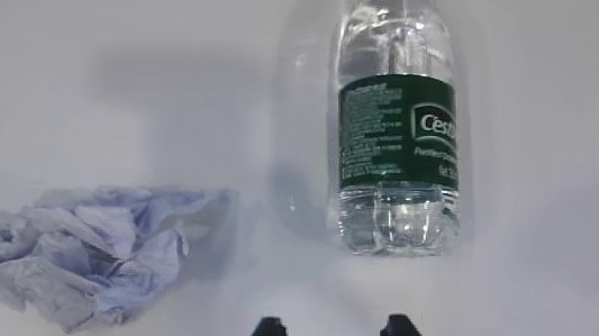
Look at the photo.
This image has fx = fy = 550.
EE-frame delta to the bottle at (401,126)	3.6 centimetres right, 0.5 centimetres up and 15.2 centimetres forward.
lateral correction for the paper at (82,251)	Left.
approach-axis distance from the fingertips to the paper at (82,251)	13.1 centimetres.
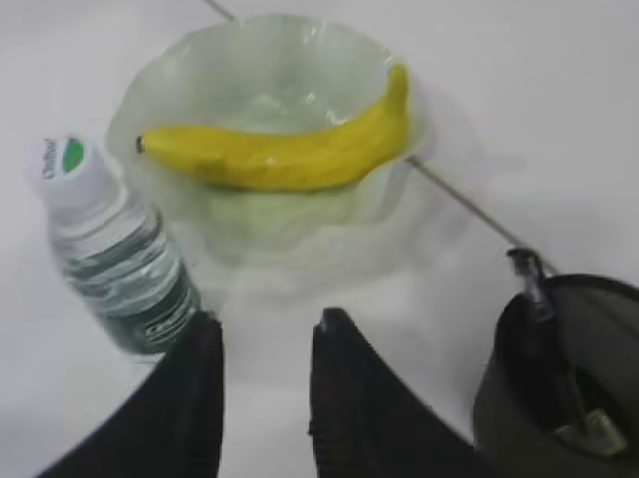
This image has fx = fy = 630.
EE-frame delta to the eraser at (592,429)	17.0 centimetres right, 17.1 centimetres down and 14.3 centimetres forward.
